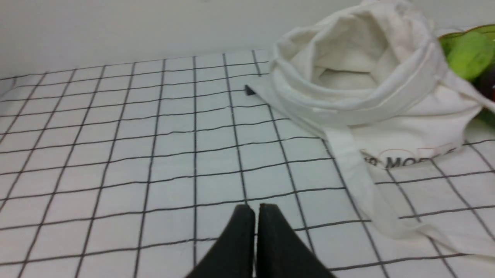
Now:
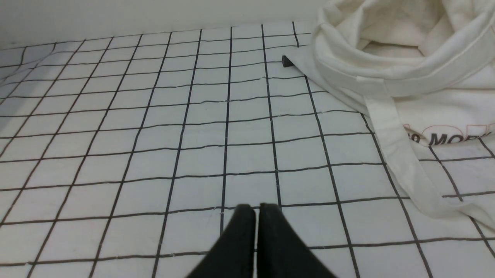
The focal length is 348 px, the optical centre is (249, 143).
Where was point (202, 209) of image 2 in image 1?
[174, 243]
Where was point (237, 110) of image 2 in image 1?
[204, 140]
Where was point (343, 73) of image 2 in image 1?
[302, 104]
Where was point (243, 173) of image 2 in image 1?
[214, 204]
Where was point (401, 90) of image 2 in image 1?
[356, 119]
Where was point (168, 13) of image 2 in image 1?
[132, 45]
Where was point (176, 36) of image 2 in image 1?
[140, 67]
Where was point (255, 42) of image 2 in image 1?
[218, 71]
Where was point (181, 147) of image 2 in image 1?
[151, 180]
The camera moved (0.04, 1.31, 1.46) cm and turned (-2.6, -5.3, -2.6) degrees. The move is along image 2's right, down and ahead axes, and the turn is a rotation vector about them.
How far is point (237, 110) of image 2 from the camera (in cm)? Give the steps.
Match in image 1: (204, 140)
Lens distortion: small
With the camera's turn undone = (204, 140) rotated by (2.6, 5.3, 2.6) degrees = (237, 123)
Disparity in y = 123 − 110 = 13 px
Pixels from centre = 123 − 143 = -20 px
Depth = (focal length × move down − pixels from centre × move ahead) / disparity = (348 × 1.31 − (-20) × 1.46) / 13 = (455.88 − (-29.2)) / 13 = 485.08 / 13 = 37.3 cm
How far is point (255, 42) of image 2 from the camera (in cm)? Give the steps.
Match in image 1: (218, 71)
Lens distortion: small
With the camera's turn undone = (218, 71) rotated by (2.6, 5.3, 2.6) degrees = (254, 54)
Disparity in y = 54 − 42 = 12 px
Pixels from centre = 54 − 143 = -89 px
Depth = (focal length × move down − pixels from centre × move ahead) / disparity = (348 × 1.31 − (-89) × 1.46) / 12 = (455.88 − (-129.94)) / 12 = 585.82 / 12 = 48.8 cm
